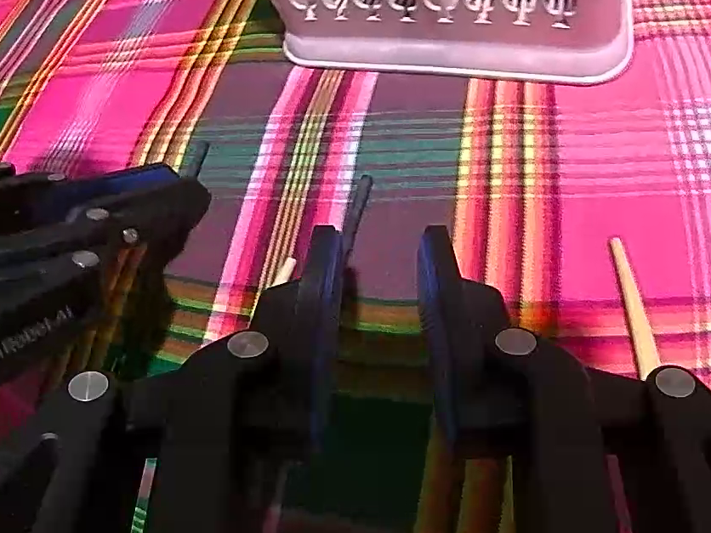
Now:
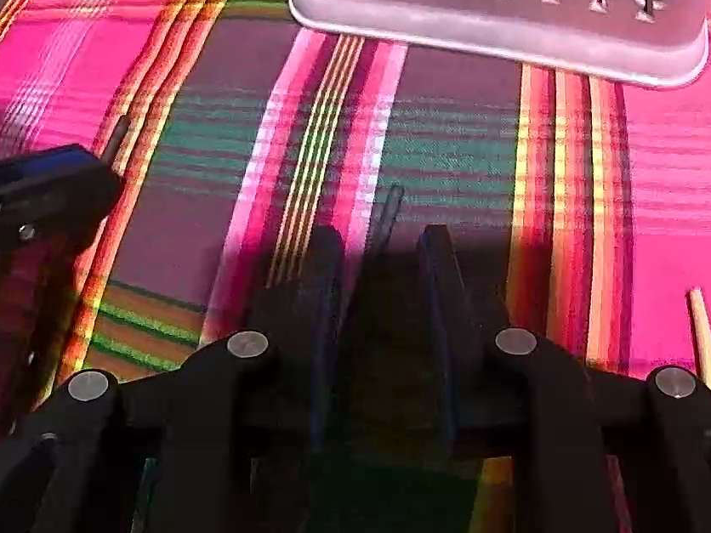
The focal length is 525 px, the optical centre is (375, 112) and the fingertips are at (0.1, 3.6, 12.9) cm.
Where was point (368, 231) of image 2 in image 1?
[345, 214]
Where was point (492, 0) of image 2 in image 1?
[439, 27]
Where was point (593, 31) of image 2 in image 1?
[521, 42]
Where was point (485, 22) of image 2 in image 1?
[436, 46]
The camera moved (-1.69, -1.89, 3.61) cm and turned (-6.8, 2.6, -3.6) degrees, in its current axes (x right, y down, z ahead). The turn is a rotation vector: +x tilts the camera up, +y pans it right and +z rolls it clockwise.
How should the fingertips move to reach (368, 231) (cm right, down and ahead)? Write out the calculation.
In image 1: (345, 214)
Lens distortion: small
Corrected for the turn = (345, 214) rotated by (6.8, -2.6, 3.6) degrees = (317, 148)
Shift in y = 148 − 231 = -83 px
Pixels from centre = 148 − 112 = 36 px
Depth = (focal length × move down − pixels from centre × move ahead) ÷ shift = (525 × (-1.89) − 36 × 3.61) ÷ (-83) = (-992.25 − 129.96) ÷ (-83) = -1122.21 ÷ (-83) = 13.5 cm
Right of the camera = (x − centre x) × depth ÷ focal length = (368 − 375) × 13.5 ÷ 525 = -0.2 cm
Down from the camera = (y − centre y) × depth ÷ focal length = (231 − 112) × 13.5 ÷ 525 = 3.1 cm
Offset = (right, down, depth) − fingertips = (-0.2, 3.1, 13.5) − (0.1, 3.6, 12.9) = (-0.3, -0.5, 0.6) cm
Would the fingertips close on that exact spot? maybe
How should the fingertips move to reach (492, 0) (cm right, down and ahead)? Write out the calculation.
In image 1: (439, 27)
Lens distortion: small
Corrected for the turn = (439, 27) rotated by (6.8, -2.6, 3.6) degrees = (424, -34)
Shift in x = 424 − 492 = -68 px
Pixels from centre = 424 − 375 = 49 px
Depth = (focal length × move right − pixels from centre × move ahead) ÷ shift = (525 × (-1.69) − 49 × 3.61) ÷ (-68) = (-887.25 − 176.89) ÷ (-68) = -1064.14 ÷ (-68) = 15.6 cm
Right of the camera = (x − centre x) × depth ÷ focal length = (492 − 375) × 15.6 ÷ 525 = 3.5 cm
Down from the camera = (y − centre y) × depth ÷ focal length = (0 − 112) × 15.6 ÷ 525 = -3.3 cm
Offset = (right, down, depth) − fingertips = (3.5, -3.3, 15.6) − (0.1, 3.6, 12.9) = (3.4, -6.9, 2.7) cm
Would the fingertips close on that exact spot? no
